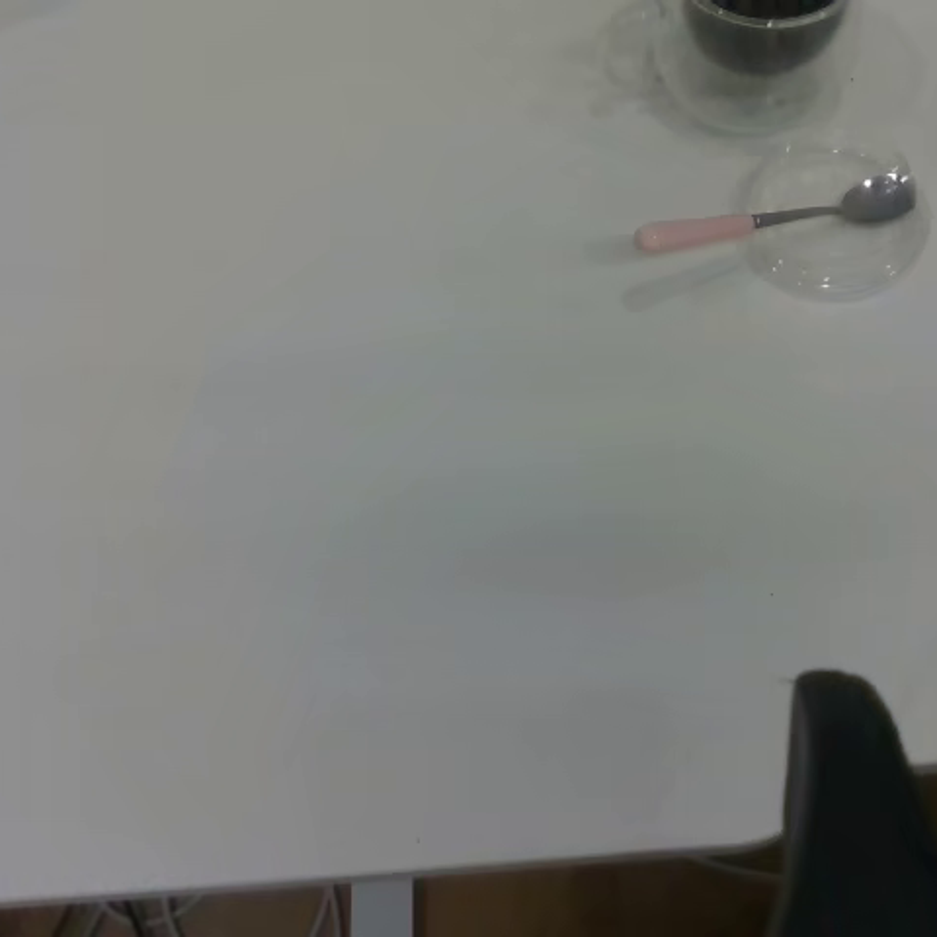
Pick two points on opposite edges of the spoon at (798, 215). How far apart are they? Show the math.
True size ≈ 13.1 cm
Edge pixels: (643, 249), (914, 191)
Size in the image = √((914 − 643)² + (249 − 191)²) = 277 px
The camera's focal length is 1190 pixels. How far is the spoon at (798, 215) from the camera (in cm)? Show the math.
Depth = focal length × true size / size in the image = 1190 × 13.1 / 277 = 56.3 cm
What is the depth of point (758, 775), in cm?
46.1
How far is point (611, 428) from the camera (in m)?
0.525
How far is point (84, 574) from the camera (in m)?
0.499
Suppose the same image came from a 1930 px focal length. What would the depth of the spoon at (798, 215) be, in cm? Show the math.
Depth = focal length × true size / size in the image = 1930 × 13.1 / 277 = 91.3 cm
